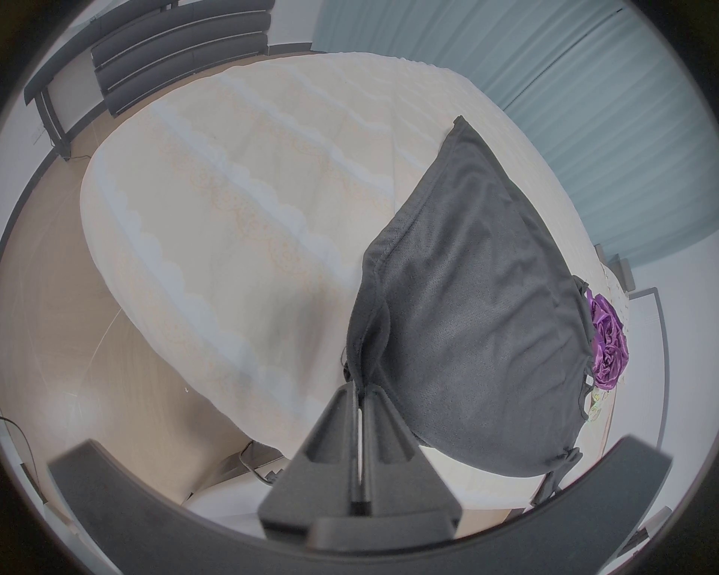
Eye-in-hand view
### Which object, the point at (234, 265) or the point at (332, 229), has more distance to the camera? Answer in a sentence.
Out of the point at (234, 265) and the point at (332, 229), the one further from the camera is the point at (332, 229).

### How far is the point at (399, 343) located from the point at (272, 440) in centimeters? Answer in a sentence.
The point at (399, 343) and the point at (272, 440) sit about 10.3cm from each other.

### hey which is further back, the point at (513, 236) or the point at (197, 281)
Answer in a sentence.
Of the point at (513, 236) and the point at (197, 281), the one farther from the camera is the point at (513, 236).

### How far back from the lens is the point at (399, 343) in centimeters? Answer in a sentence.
From where the picture was taken, the point at (399, 343) is about 11.6cm away.

